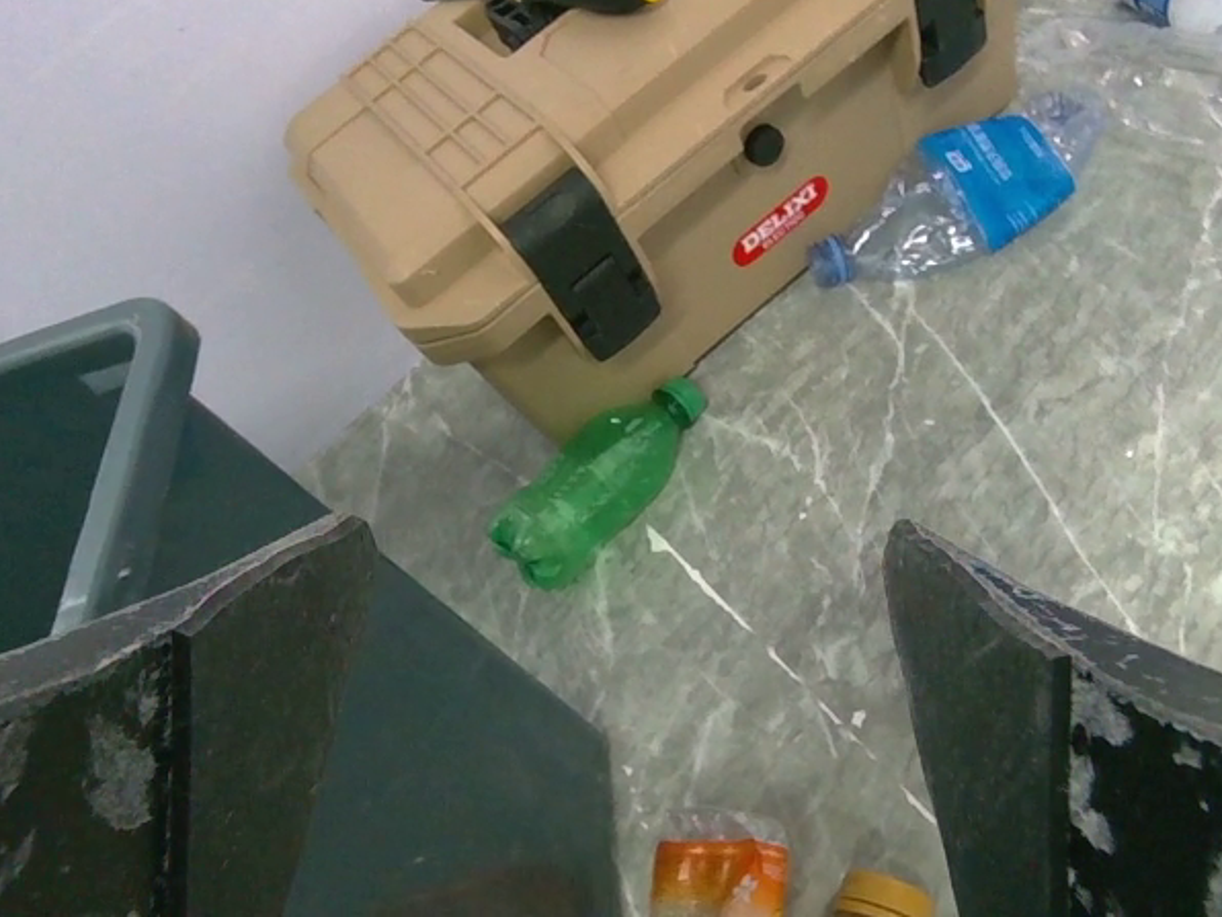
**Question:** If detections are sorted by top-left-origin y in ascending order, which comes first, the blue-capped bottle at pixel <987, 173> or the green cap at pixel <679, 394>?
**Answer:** the blue-capped bottle

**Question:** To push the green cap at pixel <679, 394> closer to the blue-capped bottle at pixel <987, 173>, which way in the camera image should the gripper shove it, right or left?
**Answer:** right

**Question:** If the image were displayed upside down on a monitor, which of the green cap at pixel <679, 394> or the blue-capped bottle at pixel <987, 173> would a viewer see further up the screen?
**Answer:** the green cap

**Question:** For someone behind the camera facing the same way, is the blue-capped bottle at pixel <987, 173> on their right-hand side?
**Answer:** yes

